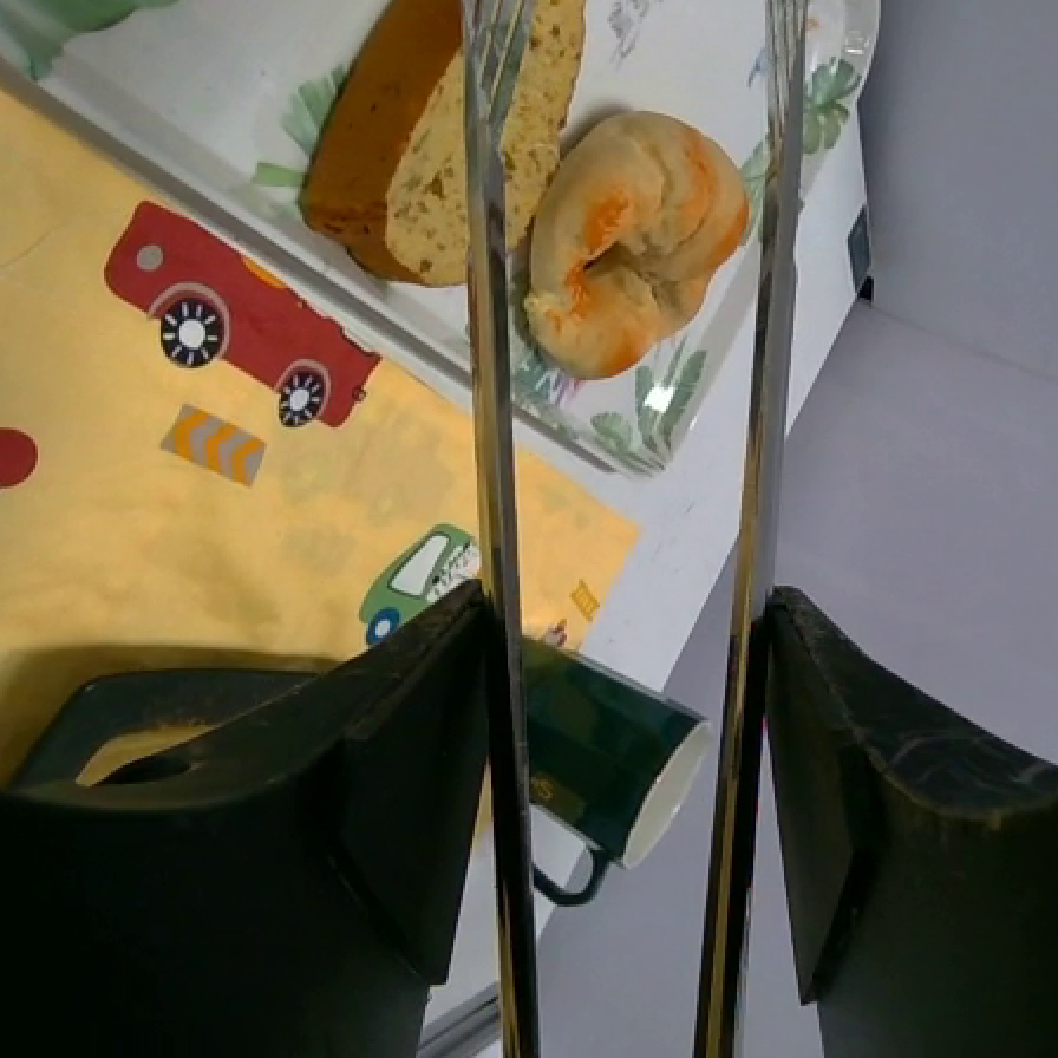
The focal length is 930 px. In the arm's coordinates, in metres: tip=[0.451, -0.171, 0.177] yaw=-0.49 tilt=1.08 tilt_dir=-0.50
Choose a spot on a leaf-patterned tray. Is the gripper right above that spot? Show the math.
Leaf-patterned tray: at (204, 41)
Going straight down, the gripper lands at: (6, 317)
Error right in the image ≈ 0.068 m
Error up in the image ≈ 0.032 m
Image right, in the arm's axes = (cos(yaw), sin(yaw)) = (cos(-0.49), sin(-0.49)) = (0.882, -0.471)
Image up, in the arm's axes = (-sin(yaw), cos(yaw)) = (0.471, 0.882)
Move = error right * image right + error up * image up = 0.068 * (0.882, -0.471) + 0.032 * (0.471, 0.882) = (0.075, -0.004) m
Target = tip + move = (0.451, -0.171) + (0.075, -0.004) = (0.526, -0.175) m
Length of the move = sqrt(0.075^2 + (-0.004)^2) = 0.075 m
Lined up (within 0.02 m)? 0.075 >= 0.02, so no
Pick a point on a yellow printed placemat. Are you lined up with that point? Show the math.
Yellow printed placemat: at (178, 473)
Going straight down, the gripper lands at: (6, 317)
Error right in the image ≈ 0.013 m
Error up in the image ≈ -0.065 m
Image right, in the arm's axes = (cos(yaw), sin(yaw)) = (cos(-0.49), sin(-0.49)) = (0.882, -0.471)
Image up, in the arm's axes = (-sin(yaw), cos(yaw)) = (0.471, 0.882)
Move = error right * image right + error up * image up = 0.013 * (0.882, -0.471) + (-0.065) * (0.471, 0.882) = (-0.019, -0.063) m
Target = tip + move = (0.451, -0.171) + (-0.019, -0.063) = (0.432, -0.234) m
Length of the move = sqrt((-0.019)^2 + (-0.063)^2) = 0.066 m
Lined up (within 0.02 m)? 0.066 >= 0.02, so no
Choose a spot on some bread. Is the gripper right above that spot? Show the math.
Bread: at (641, 220)
Going straight down, the gripper lands at: (6, 317)
Error right in the image ≈ 0.187 m
Error up in the image ≈ -0.075 m (measured in the arm's xy plane; from this camera angle, the point appears above the landing spot)
Image right, in the arm's axes = (cos(yaw), sin(yaw)) = (cos(-0.49), sin(-0.49)) = (0.882, -0.471)
Image up, in the arm's axes = (-sin(yaw), cos(yaw)) = (0.471, 0.882)
Move = error right * image right + error up * image up = 0.187 * (0.882, -0.471) + (-0.075) * (0.471, 0.882) = (0.130, -0.154) m
Target = tip + move = (0.451, -0.171) + (0.130, -0.154) = (0.581, -0.325) m
Length of the move = sqrt(0.130^2 + (-0.154)^2) = 0.202 m
Lined up (within 0.02 m)? 0.202 >= 0.02, so no
